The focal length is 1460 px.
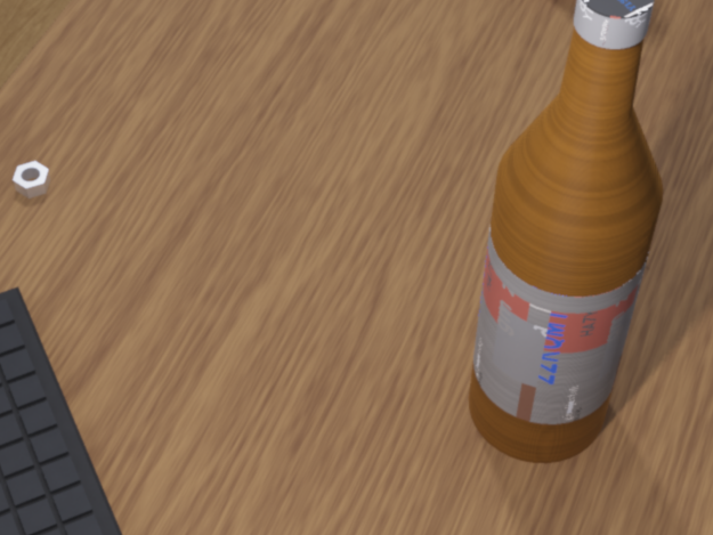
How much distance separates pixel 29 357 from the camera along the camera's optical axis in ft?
2.65

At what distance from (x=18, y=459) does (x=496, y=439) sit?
0.834 feet

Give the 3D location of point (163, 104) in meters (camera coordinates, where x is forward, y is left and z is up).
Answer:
(0.953, 0.126, 0.107)

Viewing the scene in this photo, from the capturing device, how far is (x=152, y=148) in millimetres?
928

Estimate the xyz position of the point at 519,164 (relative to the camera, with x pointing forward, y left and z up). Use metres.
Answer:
(0.648, -0.073, 0.046)

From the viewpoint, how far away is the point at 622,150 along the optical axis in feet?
2.05

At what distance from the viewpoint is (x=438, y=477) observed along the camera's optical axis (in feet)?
2.57

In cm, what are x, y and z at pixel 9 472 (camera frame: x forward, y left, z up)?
(76.3, 18.1, -10.7)

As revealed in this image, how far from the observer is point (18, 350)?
0.81 meters

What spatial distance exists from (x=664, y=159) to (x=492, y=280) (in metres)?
0.27

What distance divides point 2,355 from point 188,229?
14.1 centimetres

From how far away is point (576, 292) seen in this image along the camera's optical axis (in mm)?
669

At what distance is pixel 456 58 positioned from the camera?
0.98 metres

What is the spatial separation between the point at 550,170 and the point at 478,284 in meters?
0.24

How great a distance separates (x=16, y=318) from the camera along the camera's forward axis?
0.83 metres

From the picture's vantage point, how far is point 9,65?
216.3 centimetres
